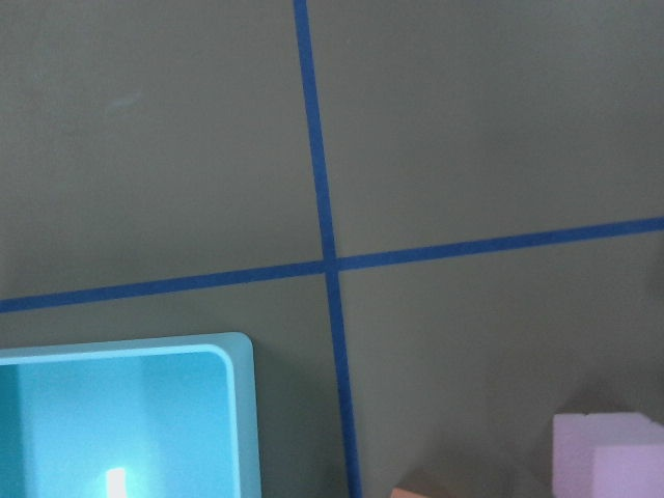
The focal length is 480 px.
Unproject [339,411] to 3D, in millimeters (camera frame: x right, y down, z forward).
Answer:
(6, 122, 367)

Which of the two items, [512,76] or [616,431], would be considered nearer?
[616,431]

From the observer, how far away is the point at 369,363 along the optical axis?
36.7 cm

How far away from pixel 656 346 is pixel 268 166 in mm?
324

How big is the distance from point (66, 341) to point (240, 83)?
240 mm

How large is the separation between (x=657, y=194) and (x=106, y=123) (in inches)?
16.68

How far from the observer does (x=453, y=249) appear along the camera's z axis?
36.6cm

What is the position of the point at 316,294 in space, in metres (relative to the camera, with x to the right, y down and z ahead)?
(-0.011, 0.033, 0.368)

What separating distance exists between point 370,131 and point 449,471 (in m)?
0.265

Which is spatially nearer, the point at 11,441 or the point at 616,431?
the point at 616,431

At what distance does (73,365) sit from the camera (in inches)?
14.54

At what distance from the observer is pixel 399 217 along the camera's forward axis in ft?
1.201

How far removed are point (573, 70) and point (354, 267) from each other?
0.223 metres

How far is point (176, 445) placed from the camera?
0.365 m

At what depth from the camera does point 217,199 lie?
0.370 m

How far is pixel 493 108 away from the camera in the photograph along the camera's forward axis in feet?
1.196

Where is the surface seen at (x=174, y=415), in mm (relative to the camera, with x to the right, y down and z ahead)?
(-119, 125, 365)

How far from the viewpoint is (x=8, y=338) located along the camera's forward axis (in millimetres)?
373

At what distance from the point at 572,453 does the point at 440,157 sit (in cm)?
23.2

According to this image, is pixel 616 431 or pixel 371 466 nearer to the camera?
pixel 616 431

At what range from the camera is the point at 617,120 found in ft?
1.190
